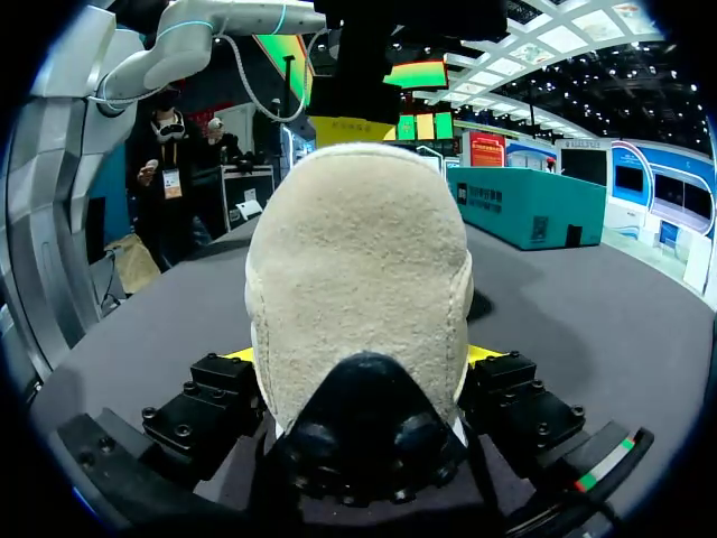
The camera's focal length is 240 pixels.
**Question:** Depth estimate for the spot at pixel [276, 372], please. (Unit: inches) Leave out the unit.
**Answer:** 2.1

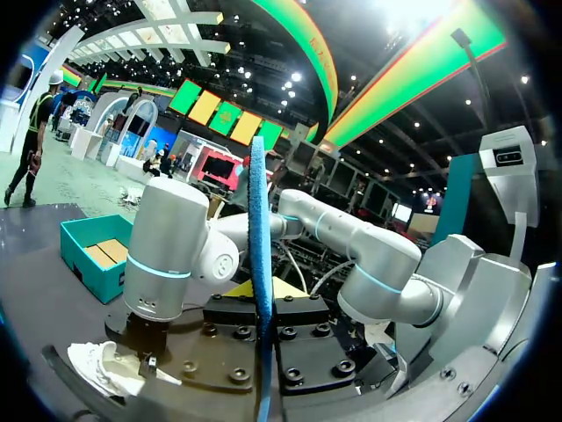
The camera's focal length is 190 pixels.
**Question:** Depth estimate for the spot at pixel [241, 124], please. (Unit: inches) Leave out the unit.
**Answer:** 262.2

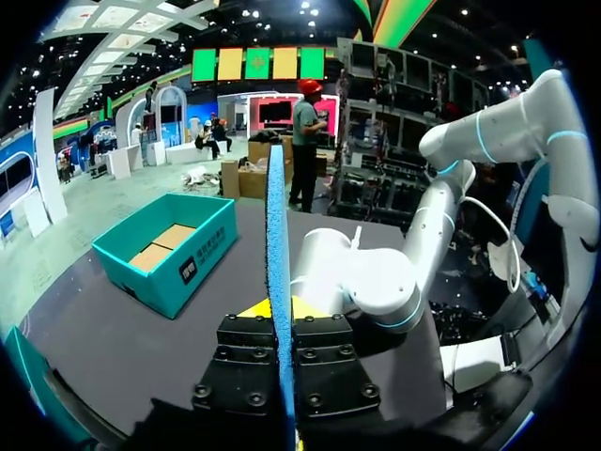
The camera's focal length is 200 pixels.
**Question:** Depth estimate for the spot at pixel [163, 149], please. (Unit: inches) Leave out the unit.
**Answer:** 181.2

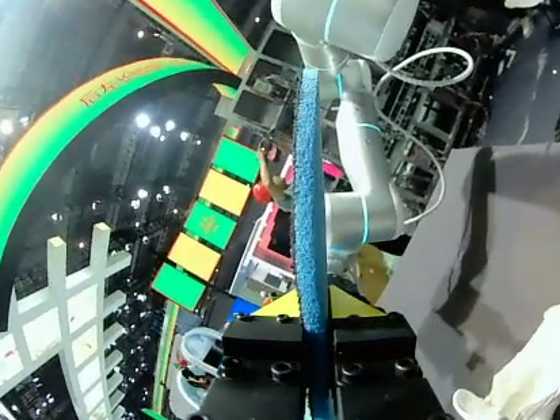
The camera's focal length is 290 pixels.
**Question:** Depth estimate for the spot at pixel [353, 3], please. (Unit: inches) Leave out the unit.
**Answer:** 10.2

